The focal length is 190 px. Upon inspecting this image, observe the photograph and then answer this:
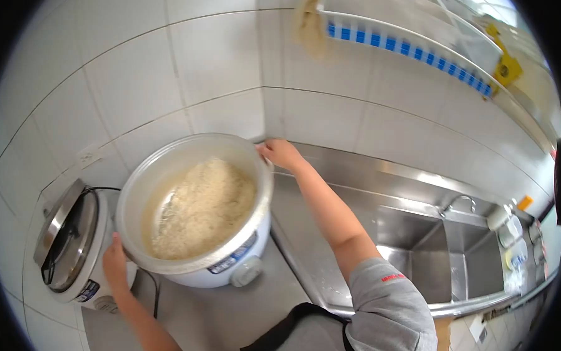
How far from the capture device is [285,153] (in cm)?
43.6

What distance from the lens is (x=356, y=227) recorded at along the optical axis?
0.346m

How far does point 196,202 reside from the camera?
542 mm

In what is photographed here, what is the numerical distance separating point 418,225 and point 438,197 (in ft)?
0.652

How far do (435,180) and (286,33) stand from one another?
2.796 feet

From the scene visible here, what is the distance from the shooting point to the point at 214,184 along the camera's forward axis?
578mm

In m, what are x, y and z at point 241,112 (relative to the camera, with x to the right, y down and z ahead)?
(-0.147, -0.243, 0.698)

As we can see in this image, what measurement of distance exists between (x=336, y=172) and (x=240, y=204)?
0.834 meters

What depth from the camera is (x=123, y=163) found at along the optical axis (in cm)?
55.5

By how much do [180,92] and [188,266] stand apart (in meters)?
0.527

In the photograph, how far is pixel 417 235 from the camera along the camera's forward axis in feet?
2.720

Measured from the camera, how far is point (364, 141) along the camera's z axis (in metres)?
0.716

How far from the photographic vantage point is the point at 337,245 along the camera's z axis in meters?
0.360

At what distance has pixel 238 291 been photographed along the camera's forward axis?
565 millimetres

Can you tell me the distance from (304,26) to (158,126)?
0.563 meters

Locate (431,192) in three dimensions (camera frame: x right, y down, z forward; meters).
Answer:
(0.738, 0.072, 0.724)

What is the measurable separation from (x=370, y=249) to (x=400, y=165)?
61.3 centimetres

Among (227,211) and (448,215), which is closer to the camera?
(227,211)

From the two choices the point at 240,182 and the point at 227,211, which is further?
the point at 240,182

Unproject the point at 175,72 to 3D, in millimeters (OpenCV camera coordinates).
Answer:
(-330, -330, 478)
